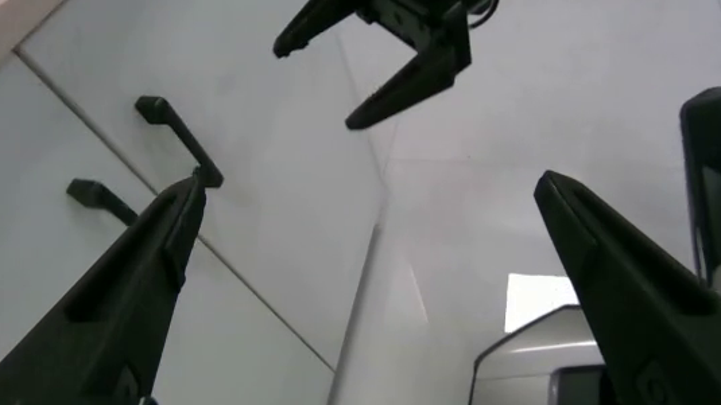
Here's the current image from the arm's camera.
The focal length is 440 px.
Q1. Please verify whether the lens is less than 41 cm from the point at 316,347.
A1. no

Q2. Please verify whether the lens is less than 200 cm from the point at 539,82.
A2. yes

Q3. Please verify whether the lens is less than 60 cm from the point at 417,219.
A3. no

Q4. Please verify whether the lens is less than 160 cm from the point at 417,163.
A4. yes

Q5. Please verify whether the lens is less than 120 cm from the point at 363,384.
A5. yes

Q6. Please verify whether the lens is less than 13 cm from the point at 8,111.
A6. no

